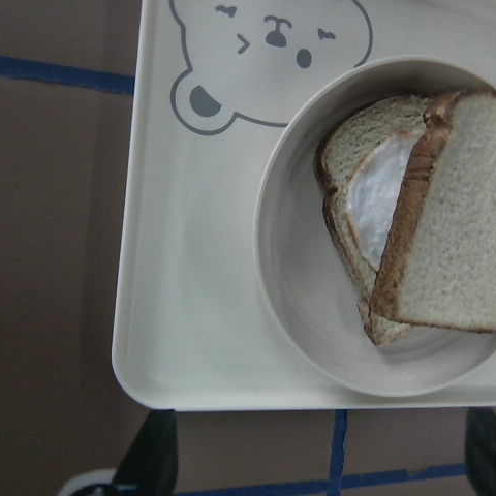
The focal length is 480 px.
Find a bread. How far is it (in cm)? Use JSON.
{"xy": [470, 196], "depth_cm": 24.2}
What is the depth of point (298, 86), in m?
0.270
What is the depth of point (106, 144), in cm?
25.1
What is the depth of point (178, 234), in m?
0.262
